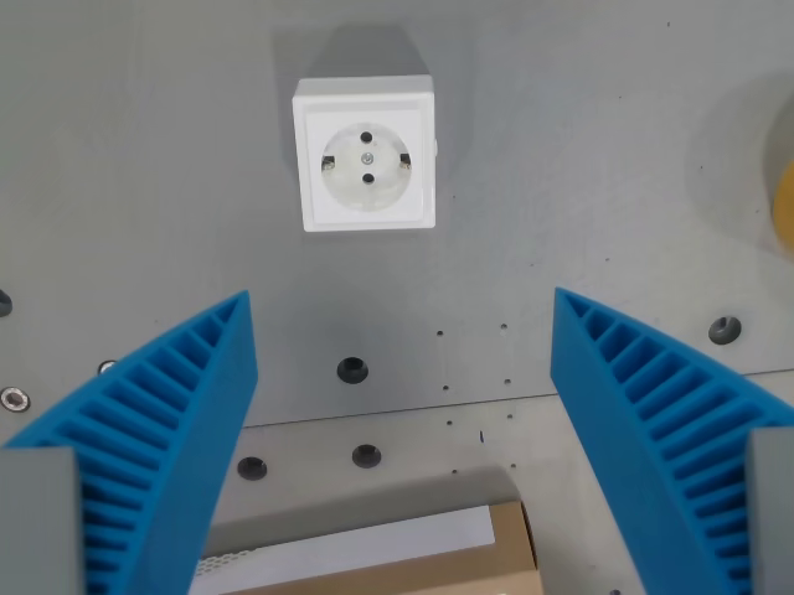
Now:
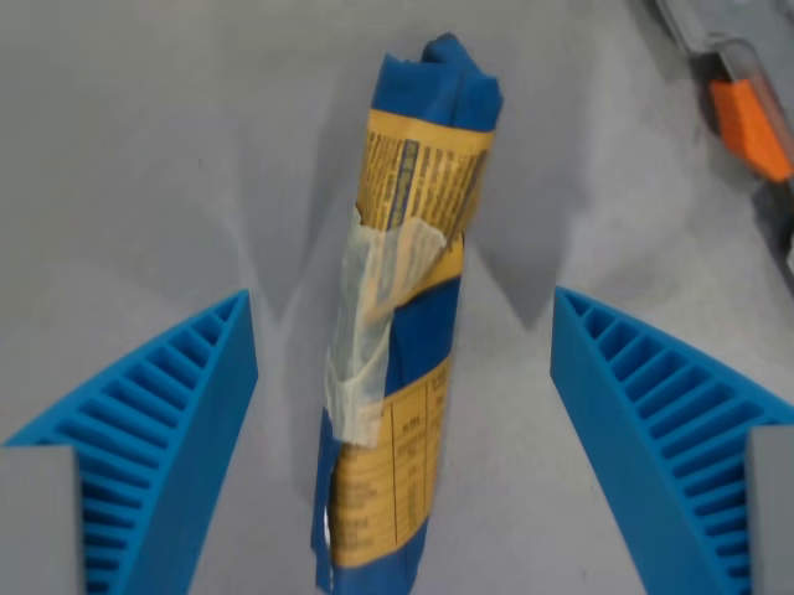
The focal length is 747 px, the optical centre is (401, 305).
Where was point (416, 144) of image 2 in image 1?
out of view
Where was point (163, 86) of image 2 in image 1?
out of view
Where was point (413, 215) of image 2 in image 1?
out of view
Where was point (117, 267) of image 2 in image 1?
out of view
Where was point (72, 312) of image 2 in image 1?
out of view
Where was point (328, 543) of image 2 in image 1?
out of view
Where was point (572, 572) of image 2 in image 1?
[662, 21]
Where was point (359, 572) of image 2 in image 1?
out of view
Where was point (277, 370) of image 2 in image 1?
out of view
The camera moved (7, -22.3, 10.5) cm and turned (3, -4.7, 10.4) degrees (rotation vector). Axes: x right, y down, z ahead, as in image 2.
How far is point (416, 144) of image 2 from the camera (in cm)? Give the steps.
Same point in image 1: out of view, so can't triangulate
Depth ≈ 15.8 cm
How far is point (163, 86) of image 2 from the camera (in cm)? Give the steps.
Same point in image 1: out of view, so can't triangulate
Depth ≈ 18.8 cm
